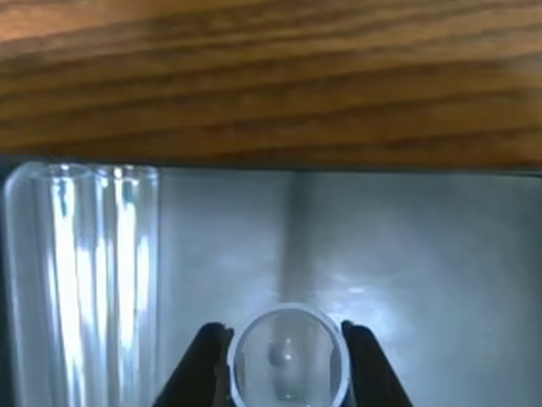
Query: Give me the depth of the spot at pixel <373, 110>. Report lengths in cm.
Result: About 17.5 cm.
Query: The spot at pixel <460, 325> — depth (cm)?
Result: About 18.6 cm.
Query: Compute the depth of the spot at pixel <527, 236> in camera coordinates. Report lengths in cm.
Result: About 17.7 cm.
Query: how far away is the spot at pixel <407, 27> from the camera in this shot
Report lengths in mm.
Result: About 169 mm.
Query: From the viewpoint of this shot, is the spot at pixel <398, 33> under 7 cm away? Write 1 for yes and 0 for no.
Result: 0
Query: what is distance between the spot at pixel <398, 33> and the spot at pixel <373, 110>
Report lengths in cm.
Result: About 2.2 cm.
